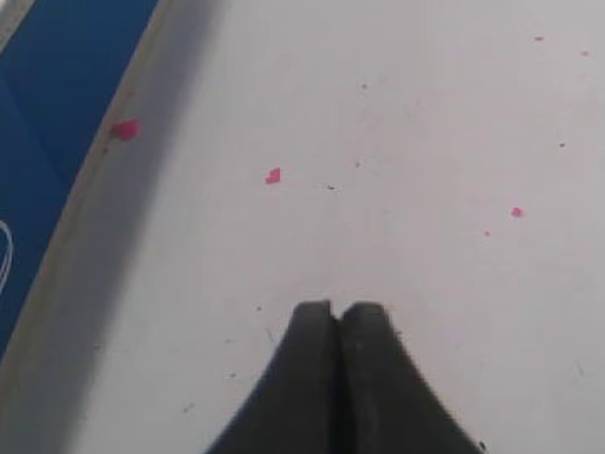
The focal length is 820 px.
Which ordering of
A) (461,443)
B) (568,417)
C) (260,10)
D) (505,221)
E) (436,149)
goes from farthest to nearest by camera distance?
1. (260,10)
2. (436,149)
3. (505,221)
4. (568,417)
5. (461,443)

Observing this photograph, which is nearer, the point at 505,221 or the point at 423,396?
the point at 423,396

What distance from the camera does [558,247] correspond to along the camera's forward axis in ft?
0.935

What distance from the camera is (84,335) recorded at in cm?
30.2

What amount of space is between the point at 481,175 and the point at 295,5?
156 millimetres

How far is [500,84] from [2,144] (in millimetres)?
200

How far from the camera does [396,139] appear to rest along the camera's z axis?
336 mm

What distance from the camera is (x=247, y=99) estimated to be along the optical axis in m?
0.373

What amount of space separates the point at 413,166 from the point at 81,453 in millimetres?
156

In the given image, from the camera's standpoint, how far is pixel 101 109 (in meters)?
0.374

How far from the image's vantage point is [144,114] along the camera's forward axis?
0.381 m

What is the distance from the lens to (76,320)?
0.307 meters

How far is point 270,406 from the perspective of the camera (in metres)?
0.090

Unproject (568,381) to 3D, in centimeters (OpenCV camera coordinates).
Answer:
(8.0, 4.6, 25.2)

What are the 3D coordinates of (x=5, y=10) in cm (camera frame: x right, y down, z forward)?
(-10.6, -7.7, 29.4)

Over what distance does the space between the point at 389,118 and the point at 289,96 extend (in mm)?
51

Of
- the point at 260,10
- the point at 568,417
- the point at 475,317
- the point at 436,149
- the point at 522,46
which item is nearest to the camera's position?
the point at 568,417

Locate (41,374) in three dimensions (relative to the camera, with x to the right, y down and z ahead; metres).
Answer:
(-0.090, 0.050, 0.295)

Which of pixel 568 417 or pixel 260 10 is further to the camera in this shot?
pixel 260 10

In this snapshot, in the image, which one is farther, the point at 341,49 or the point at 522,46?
the point at 341,49

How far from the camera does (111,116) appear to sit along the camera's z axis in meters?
0.381

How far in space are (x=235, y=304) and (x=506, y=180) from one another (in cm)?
11.1

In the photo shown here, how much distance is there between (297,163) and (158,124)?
0.076 meters
